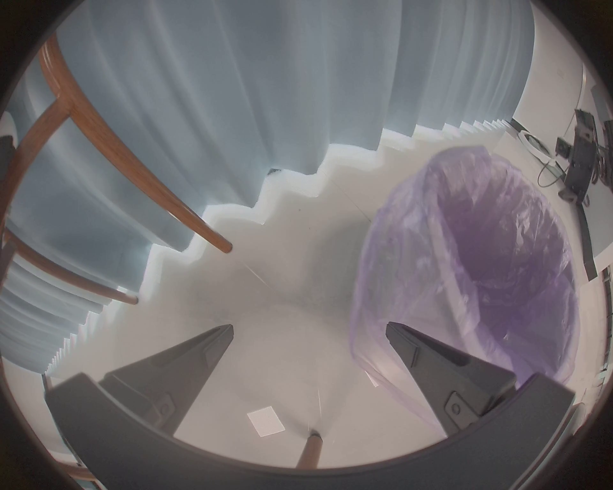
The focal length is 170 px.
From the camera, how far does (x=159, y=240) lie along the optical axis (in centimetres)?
30.5

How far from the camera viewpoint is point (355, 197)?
15.50 inches

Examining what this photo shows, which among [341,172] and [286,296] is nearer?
[286,296]

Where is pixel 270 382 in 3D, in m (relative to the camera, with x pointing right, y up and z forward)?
(-0.063, -0.245, 0.241)

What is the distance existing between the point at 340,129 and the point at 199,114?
0.360 m

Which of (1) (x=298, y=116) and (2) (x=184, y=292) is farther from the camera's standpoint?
(2) (x=184, y=292)

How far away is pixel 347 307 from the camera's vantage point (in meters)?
0.288

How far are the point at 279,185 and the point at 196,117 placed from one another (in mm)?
280

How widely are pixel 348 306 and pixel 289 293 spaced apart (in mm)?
115

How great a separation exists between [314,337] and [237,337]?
15.1cm

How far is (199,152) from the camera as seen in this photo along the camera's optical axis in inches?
9.66

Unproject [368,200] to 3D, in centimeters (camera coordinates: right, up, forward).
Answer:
(15.6, 11.1, 38.6)

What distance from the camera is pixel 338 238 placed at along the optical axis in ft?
1.152

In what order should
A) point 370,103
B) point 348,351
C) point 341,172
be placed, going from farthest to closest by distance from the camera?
point 341,172, point 370,103, point 348,351

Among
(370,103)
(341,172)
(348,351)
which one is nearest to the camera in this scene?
(348,351)

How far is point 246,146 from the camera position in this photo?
29.9 centimetres

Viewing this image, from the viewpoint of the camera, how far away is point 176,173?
28.9 centimetres

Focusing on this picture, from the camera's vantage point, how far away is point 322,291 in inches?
12.09

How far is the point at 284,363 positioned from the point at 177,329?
26.7 centimetres

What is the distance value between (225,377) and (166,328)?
20.0cm

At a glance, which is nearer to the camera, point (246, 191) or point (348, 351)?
point (348, 351)

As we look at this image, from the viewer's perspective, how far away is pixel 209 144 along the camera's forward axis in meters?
0.225

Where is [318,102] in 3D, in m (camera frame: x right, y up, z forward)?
(0.027, 0.300, 0.279)
